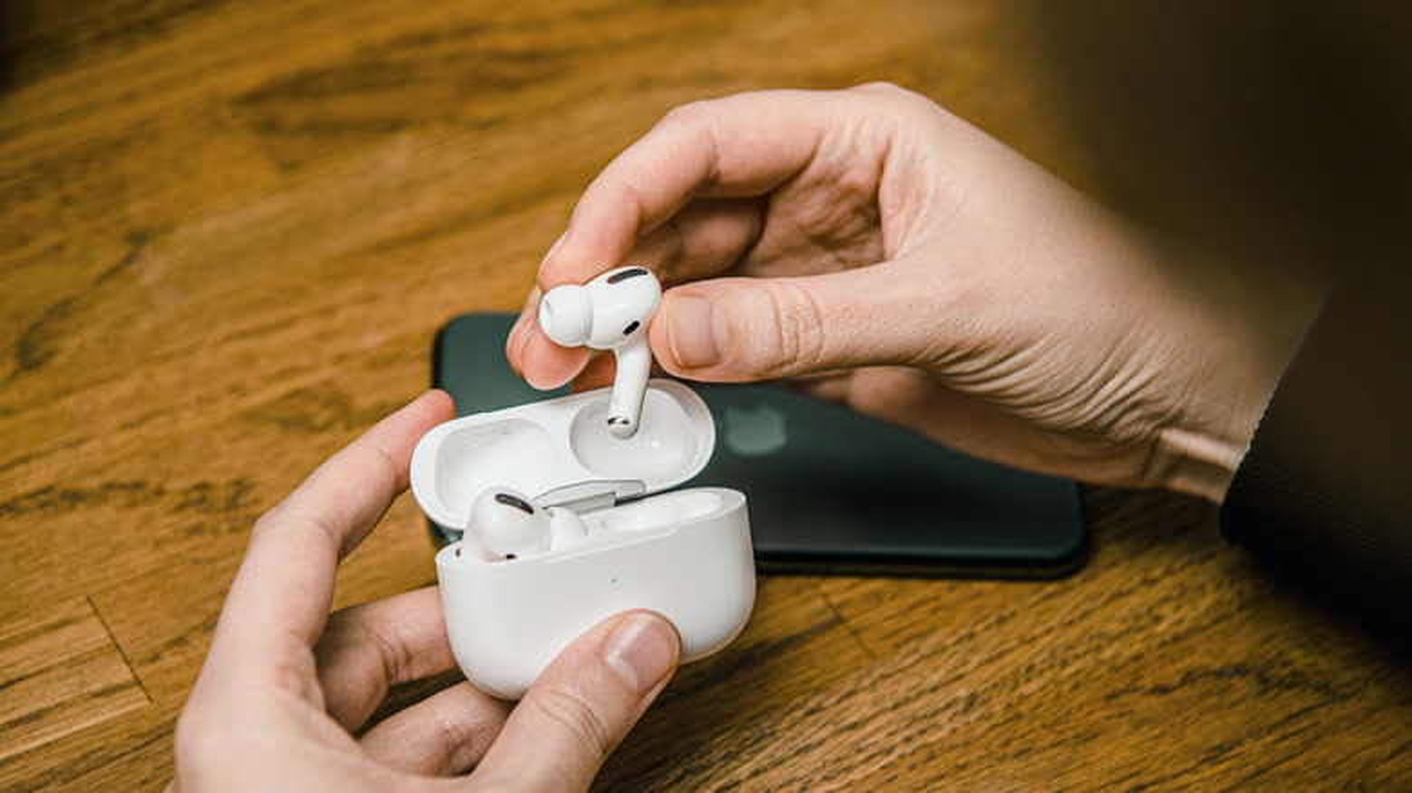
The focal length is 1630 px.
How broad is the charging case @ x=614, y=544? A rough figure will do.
Approx. 6 centimeters
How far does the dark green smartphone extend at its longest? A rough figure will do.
Approx. 15 centimeters
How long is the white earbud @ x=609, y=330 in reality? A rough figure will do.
Approx. 3 centimeters
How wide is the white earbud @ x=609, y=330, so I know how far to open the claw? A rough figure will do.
Approx. 2 centimeters
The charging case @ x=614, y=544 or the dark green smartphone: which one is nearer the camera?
The charging case
